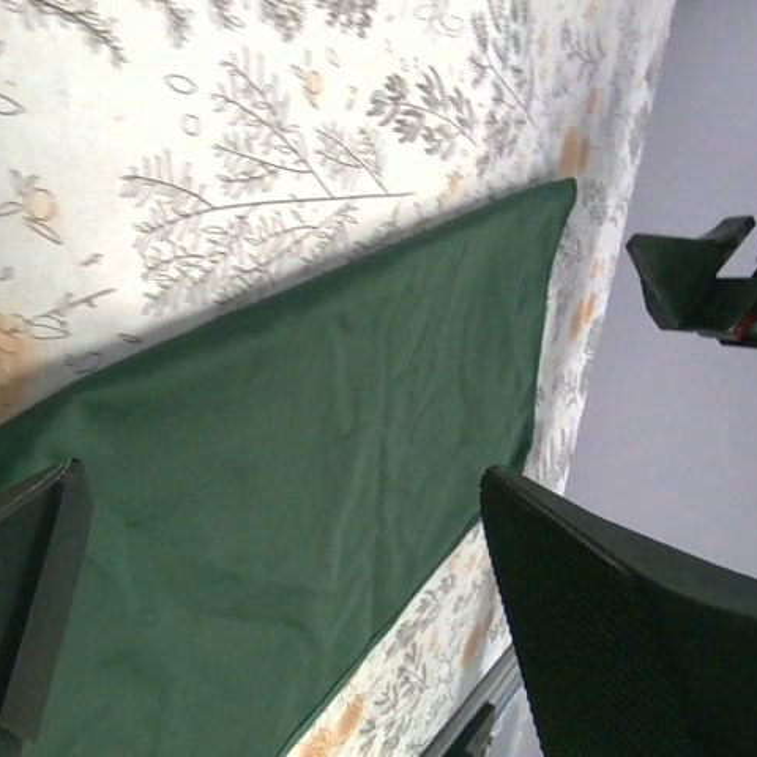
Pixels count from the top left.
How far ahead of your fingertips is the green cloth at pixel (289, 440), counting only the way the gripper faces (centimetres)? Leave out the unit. 7.6
